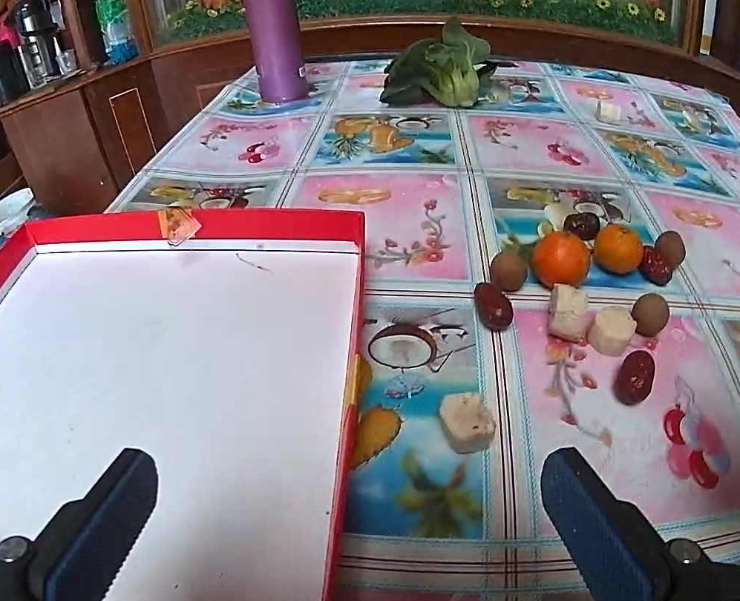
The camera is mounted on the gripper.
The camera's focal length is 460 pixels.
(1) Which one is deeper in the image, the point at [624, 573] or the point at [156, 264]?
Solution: the point at [156, 264]
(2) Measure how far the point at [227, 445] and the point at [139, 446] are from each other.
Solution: 4.2 cm
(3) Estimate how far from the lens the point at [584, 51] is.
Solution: 113.7 cm
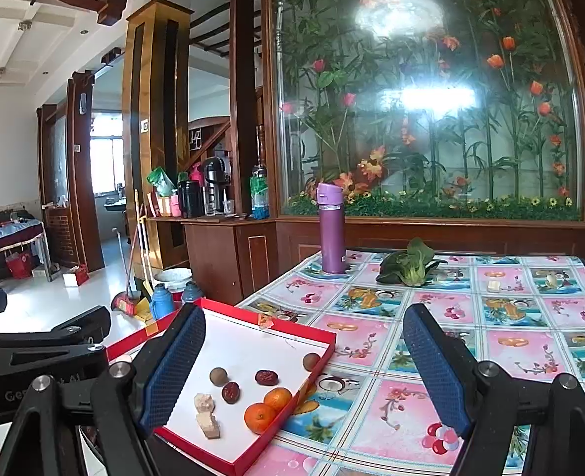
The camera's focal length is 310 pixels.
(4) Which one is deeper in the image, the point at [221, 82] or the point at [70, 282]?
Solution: the point at [221, 82]
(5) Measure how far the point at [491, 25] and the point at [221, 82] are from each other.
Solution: 496.6 cm
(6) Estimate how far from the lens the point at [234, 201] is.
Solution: 191.1 cm
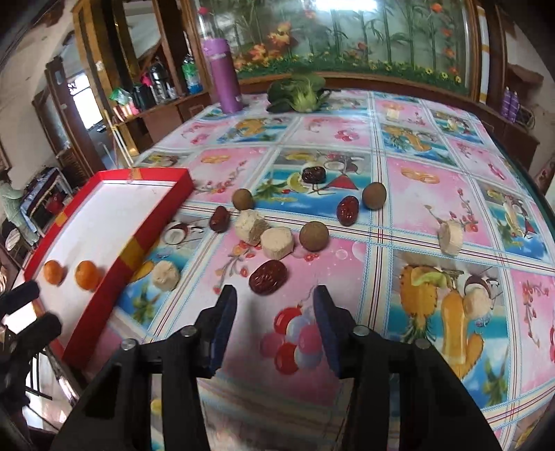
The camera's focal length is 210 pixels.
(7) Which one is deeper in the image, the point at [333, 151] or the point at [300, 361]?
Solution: the point at [333, 151]
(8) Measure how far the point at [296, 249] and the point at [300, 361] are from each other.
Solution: 8.8 cm
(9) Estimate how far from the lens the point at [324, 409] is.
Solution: 8.9 cm
